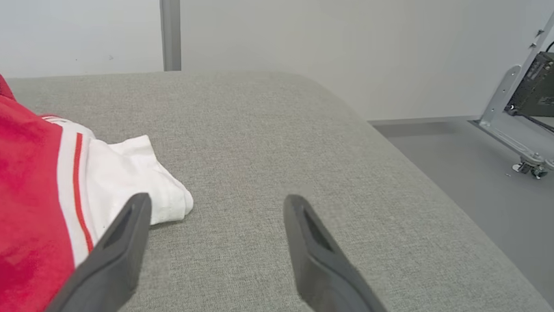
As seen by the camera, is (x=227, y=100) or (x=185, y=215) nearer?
(x=185, y=215)

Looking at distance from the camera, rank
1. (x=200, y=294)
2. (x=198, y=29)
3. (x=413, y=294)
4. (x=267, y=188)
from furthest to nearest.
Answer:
1. (x=198, y=29)
2. (x=267, y=188)
3. (x=413, y=294)
4. (x=200, y=294)

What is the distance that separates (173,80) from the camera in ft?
1.352

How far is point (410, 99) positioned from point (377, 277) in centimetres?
81.0

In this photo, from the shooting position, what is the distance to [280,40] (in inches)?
28.55

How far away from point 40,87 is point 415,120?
948 millimetres

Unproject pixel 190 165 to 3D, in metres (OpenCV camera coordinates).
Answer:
(-0.073, 0.009, 0.279)

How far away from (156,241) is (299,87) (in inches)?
11.95

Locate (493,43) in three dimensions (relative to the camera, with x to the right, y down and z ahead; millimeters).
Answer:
(529, -279, 918)

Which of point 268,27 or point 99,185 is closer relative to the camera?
point 99,185

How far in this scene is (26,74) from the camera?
1.787 feet

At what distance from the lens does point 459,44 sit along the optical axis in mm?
888

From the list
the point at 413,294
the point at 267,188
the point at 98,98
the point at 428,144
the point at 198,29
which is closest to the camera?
the point at 413,294

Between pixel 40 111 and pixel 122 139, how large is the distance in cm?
10.6

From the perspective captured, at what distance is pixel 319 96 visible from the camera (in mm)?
446

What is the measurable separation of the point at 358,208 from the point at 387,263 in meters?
0.050

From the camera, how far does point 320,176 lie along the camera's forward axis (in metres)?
0.305

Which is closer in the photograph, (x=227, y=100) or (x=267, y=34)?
(x=227, y=100)

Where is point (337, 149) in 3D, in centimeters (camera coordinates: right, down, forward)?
(5.8, -0.6, 34.7)

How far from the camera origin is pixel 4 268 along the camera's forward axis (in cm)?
14.1

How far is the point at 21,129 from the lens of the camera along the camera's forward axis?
0.636 ft

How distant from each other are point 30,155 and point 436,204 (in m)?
0.311

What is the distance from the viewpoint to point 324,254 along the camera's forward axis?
0.082m
